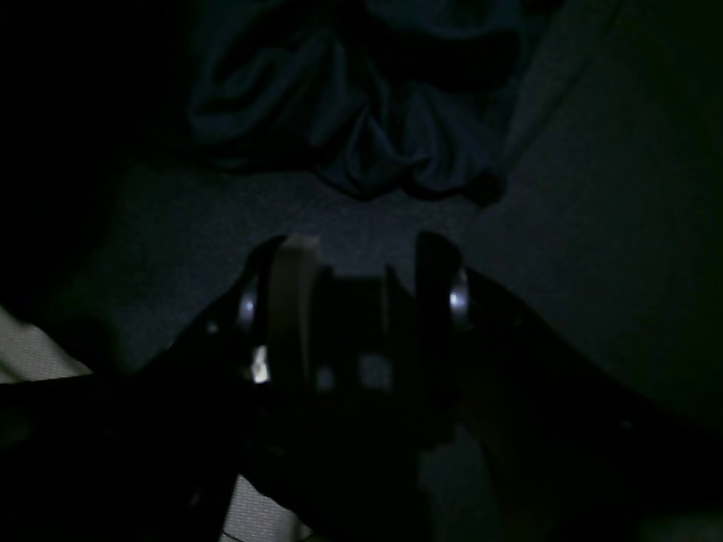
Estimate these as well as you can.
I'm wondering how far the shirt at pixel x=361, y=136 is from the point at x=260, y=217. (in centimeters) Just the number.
7.3
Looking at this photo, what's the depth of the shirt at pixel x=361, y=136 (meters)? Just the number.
0.227
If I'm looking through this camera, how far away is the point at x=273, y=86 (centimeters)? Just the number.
21.8
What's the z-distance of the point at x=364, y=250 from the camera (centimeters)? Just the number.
23.8
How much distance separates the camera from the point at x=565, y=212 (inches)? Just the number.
9.6
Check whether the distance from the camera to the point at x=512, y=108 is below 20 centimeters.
No.
